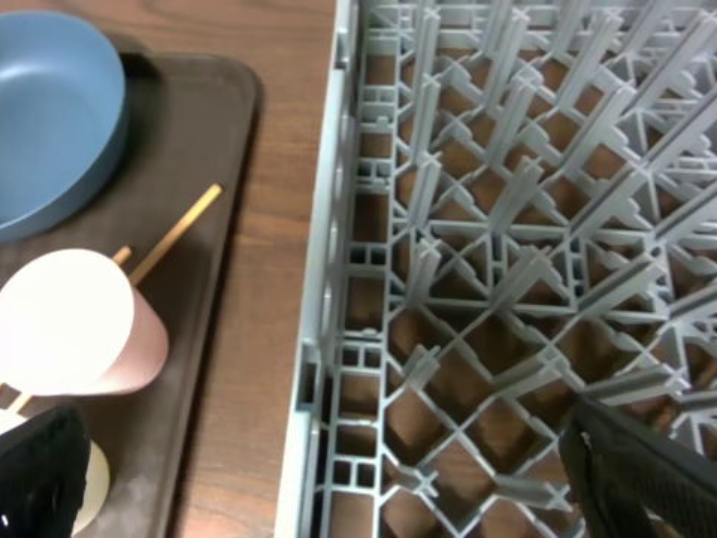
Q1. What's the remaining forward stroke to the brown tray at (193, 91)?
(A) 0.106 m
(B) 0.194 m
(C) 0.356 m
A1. C

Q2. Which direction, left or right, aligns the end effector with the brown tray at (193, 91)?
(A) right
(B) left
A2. B

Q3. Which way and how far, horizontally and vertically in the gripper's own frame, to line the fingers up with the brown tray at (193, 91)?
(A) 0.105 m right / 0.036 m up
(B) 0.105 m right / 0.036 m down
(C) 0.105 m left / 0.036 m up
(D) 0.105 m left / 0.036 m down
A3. C

